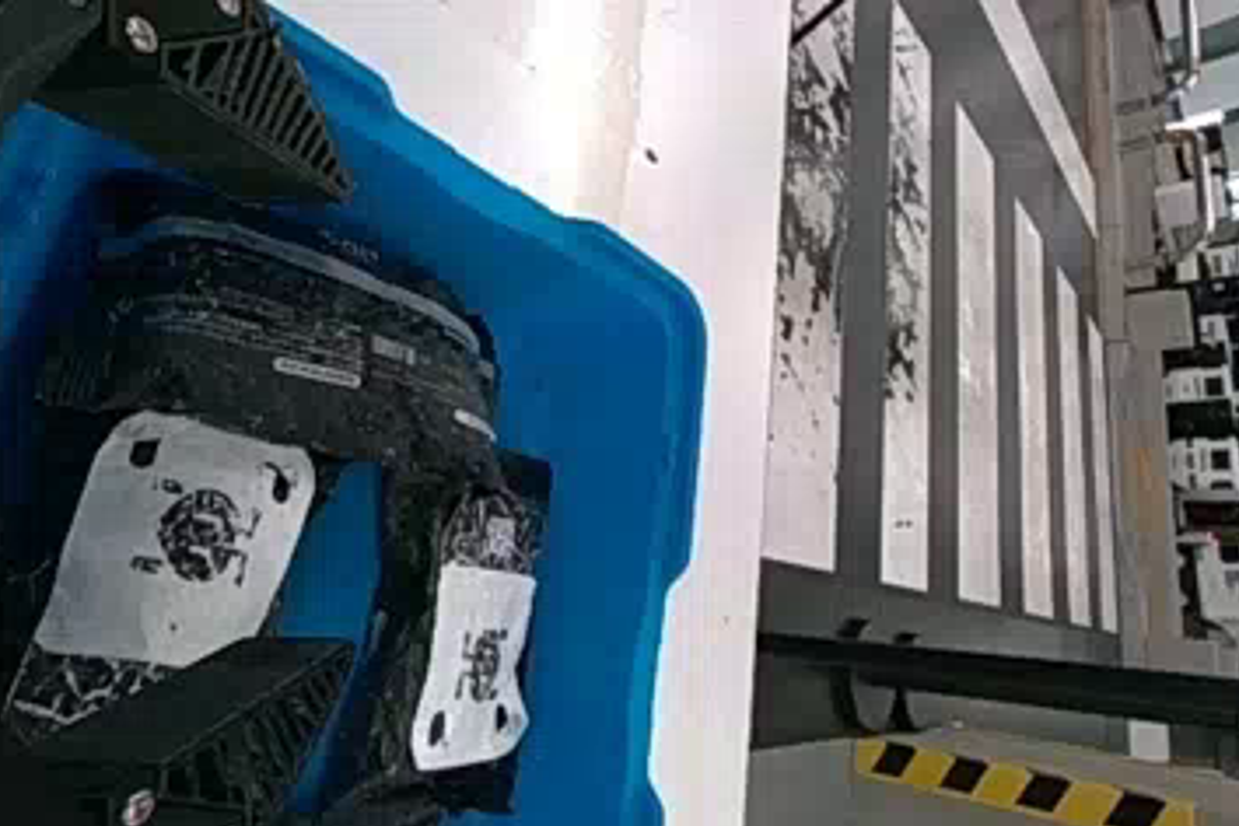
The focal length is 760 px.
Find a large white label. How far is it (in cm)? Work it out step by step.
Location: (194, 502)
Edges: (144, 661), (214, 433)
Size in pixels = sqrt((214 - 144)^2 + (661 - 433)^2) = 239 px
True size: about 5.9 cm
Depth = focal length * true size / size in pixels = 760 * 5.9 / 239 = 18.8 cm
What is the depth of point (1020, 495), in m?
3.637
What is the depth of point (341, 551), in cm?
26.9
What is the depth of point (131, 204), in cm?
21.4
